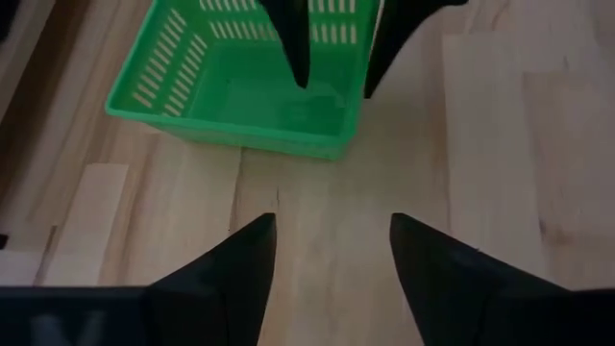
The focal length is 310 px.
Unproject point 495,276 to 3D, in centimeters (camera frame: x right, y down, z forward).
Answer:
(3.9, 2.1, 6.4)

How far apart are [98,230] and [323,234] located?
0.562ft

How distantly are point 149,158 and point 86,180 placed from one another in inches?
2.24

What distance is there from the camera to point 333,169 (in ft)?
0.70

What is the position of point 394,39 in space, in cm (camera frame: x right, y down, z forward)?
(4.3, -6.9, 15.7)

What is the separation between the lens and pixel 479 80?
0.21 meters

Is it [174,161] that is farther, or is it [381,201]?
[174,161]

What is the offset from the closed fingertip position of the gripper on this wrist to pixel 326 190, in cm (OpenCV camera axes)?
(0.1, -1.0, 10.0)

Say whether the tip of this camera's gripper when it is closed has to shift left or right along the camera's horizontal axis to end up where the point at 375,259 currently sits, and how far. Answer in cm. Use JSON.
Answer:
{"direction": "right", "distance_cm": 3.0}

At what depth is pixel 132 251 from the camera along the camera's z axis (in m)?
0.22

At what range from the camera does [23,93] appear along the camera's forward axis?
29.3cm

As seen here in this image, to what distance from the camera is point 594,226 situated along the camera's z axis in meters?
0.17

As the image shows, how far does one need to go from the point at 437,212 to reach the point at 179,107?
0.20 metres

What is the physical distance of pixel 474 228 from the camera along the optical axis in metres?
0.19

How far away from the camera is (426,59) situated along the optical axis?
8.83 inches

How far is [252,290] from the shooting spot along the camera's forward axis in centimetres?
7.7

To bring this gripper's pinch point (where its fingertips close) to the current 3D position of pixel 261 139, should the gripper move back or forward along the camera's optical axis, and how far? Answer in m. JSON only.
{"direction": "forward", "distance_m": 0.068}

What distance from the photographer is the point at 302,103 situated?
232 millimetres

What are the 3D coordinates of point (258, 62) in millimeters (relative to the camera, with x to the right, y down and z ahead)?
(-41, -92, 251)

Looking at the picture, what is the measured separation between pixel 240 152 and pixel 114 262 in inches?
4.75

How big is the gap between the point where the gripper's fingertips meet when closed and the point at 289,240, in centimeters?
10.0

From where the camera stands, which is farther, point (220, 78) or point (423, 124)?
point (220, 78)

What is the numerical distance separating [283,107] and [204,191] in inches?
3.38

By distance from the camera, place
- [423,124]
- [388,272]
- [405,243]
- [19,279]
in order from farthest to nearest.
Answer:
[19,279] > [423,124] > [388,272] > [405,243]

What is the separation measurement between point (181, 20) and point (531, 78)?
0.811ft

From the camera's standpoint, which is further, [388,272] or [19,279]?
[19,279]

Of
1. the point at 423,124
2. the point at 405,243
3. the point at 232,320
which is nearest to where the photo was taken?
the point at 232,320
